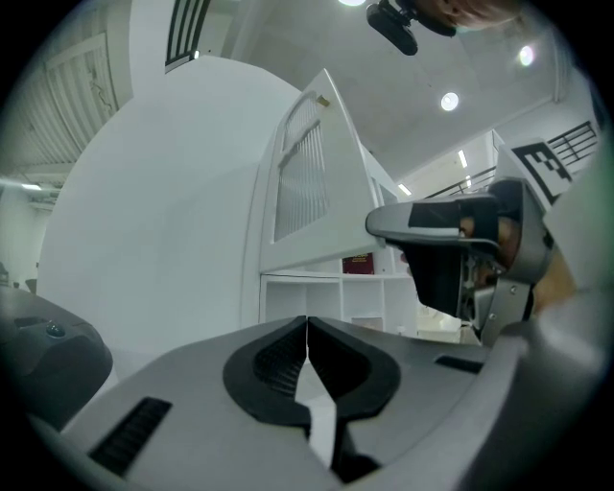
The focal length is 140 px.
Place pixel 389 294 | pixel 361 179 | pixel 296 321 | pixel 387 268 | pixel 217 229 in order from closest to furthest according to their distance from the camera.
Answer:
pixel 296 321
pixel 361 179
pixel 217 229
pixel 387 268
pixel 389 294

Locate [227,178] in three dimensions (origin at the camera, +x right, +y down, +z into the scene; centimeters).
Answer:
(-38.9, -33.0, 63.4)

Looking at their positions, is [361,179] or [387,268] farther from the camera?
[387,268]

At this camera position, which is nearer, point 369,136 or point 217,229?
point 217,229

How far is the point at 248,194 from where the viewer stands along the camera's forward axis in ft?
2.23

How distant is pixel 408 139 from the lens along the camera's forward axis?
12.803 feet

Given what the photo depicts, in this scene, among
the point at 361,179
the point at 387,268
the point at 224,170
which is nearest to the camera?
the point at 361,179

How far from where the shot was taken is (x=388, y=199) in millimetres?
1053

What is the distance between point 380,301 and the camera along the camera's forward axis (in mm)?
995

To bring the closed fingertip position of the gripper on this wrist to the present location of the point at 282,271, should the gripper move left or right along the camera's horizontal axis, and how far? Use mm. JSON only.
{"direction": "left", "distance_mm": 72}

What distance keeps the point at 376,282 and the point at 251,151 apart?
4.078ft

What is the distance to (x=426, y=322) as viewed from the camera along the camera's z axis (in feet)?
3.91

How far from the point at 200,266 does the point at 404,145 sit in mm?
6545

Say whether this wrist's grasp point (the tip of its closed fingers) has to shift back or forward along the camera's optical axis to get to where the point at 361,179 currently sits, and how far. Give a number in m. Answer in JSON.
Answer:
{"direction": "forward", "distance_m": 0.049}

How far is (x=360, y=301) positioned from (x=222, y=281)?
802 millimetres

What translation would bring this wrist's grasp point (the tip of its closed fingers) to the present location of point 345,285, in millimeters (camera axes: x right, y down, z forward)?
(232, 192, 729)

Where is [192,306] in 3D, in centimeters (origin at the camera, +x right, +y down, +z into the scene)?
(-42.6, 23.2, 43.7)

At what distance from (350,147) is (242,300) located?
0.60 metres

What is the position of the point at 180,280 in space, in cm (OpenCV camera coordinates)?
(-47.2, 13.5, 43.8)

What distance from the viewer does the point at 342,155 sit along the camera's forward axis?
184mm

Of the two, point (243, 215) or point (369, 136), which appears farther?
point (369, 136)

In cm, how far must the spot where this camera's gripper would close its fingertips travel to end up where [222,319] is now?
55.6

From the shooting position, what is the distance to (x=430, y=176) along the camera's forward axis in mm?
4060

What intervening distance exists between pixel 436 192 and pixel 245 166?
20.257 ft

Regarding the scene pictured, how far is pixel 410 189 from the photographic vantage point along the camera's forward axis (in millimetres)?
4824

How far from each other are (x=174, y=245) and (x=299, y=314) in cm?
61.0

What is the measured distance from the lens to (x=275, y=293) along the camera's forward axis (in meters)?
0.60
